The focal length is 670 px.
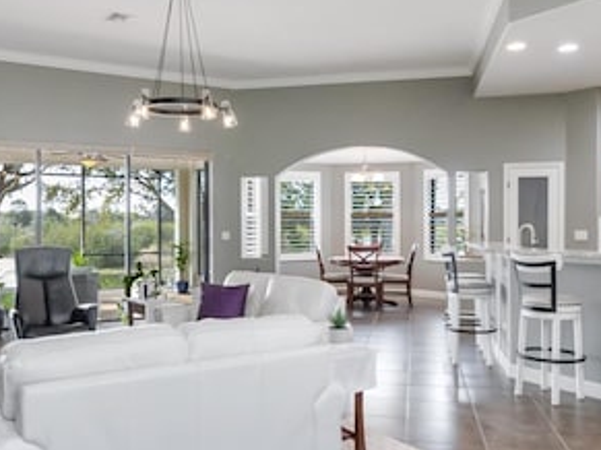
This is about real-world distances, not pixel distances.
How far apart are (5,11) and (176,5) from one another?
5.39ft

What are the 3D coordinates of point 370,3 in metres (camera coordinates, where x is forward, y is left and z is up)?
(6.25, -0.62, 2.01)

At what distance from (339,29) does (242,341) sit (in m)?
5.07

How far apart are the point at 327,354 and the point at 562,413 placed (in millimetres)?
2571

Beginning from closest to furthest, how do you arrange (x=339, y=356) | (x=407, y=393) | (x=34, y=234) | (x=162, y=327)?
(x=162, y=327)
(x=339, y=356)
(x=407, y=393)
(x=34, y=234)

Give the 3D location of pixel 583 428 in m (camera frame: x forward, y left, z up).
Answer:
(4.37, -1.79, -1.30)

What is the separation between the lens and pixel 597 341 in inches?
203

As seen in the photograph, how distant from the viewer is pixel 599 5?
5327 millimetres

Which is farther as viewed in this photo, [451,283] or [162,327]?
[451,283]

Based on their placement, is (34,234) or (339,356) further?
(34,234)

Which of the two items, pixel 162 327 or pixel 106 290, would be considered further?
pixel 106 290

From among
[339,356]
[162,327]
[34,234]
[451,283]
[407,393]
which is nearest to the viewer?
[162,327]

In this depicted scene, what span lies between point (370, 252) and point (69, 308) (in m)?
6.39

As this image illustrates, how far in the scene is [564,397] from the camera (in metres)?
5.15

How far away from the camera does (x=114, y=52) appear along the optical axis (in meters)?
7.80

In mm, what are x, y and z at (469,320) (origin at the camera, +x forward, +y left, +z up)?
(7607, -1868, -1079)

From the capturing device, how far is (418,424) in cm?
448

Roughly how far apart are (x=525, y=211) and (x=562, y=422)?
15.4ft

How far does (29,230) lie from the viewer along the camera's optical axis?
8.01 meters

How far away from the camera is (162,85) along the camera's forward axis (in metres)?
8.87

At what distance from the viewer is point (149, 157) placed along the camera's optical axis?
891cm

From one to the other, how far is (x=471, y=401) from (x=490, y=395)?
26cm

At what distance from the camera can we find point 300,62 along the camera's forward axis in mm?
8486
